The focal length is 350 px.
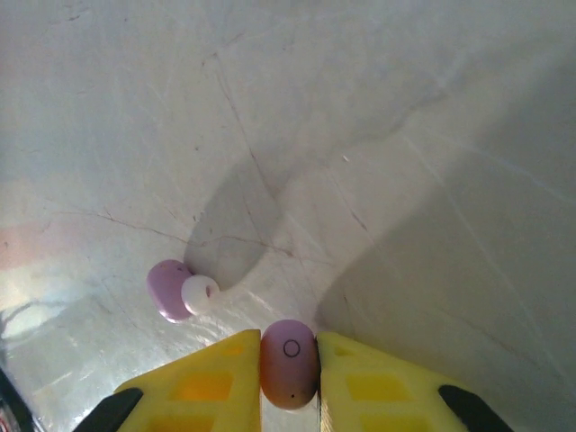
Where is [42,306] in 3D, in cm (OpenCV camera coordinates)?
(-16.8, 6.2, 24.5)

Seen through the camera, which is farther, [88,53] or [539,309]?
[88,53]

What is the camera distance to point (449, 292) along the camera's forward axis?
0.073 meters

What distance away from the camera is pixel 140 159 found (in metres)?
0.130

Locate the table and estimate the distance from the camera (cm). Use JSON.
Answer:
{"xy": [360, 135], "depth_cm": 7.7}

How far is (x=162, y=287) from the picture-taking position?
0.383 feet

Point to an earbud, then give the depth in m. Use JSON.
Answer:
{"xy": [288, 364], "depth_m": 0.081}

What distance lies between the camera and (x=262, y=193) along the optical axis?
0.098 m

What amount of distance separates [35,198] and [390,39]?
21.7 centimetres

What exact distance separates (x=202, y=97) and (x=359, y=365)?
82 mm

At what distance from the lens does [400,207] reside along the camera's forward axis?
7.5 centimetres

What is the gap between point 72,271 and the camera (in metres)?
0.196

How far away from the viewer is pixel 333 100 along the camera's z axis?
0.258ft

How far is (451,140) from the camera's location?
0.217 feet

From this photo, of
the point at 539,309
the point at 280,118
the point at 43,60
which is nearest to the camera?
the point at 539,309

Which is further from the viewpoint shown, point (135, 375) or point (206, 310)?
point (135, 375)

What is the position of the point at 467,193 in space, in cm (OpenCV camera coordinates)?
(3.5, -0.4, 6.7)

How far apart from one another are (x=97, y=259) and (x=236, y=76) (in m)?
0.125

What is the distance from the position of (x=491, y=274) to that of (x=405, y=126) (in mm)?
33
